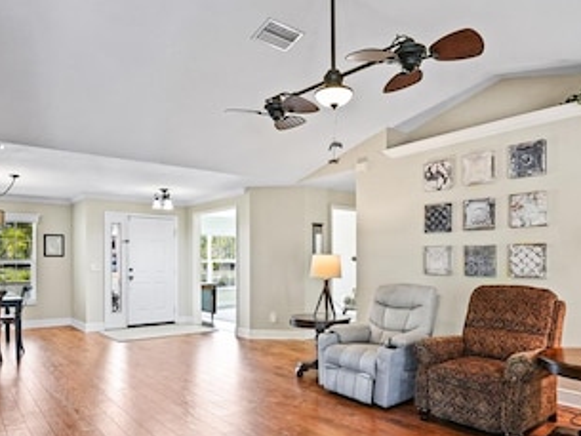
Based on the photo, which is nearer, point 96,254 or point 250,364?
point 250,364

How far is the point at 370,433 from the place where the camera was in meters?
3.28

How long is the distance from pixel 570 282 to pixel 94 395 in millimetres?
4207

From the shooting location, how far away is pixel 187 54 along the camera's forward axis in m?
3.82

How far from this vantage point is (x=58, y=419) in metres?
3.51

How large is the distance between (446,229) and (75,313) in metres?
6.93

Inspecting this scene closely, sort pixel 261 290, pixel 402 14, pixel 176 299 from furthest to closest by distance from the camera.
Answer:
pixel 176 299 → pixel 261 290 → pixel 402 14

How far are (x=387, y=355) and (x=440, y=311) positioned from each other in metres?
1.19

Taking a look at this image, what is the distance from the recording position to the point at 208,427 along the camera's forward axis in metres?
3.36

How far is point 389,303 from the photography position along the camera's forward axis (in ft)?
14.7

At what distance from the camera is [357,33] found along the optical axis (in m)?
3.71

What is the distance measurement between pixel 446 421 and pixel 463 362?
1.55 feet

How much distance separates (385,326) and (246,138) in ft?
8.46

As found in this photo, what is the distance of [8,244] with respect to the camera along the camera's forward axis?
8.26 metres

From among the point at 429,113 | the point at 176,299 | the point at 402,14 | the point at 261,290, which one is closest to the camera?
the point at 402,14

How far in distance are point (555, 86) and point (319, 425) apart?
346 cm

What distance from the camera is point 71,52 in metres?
3.63

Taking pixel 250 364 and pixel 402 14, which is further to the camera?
pixel 250 364

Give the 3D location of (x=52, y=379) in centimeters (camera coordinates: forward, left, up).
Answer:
(473, 241, -166)

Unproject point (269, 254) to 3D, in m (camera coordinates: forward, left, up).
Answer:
(7.54, 0.33, -0.61)

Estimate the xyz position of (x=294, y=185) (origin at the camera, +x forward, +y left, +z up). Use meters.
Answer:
(7.54, -0.06, 0.45)

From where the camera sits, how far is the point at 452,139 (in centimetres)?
482

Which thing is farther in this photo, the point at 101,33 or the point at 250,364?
the point at 250,364
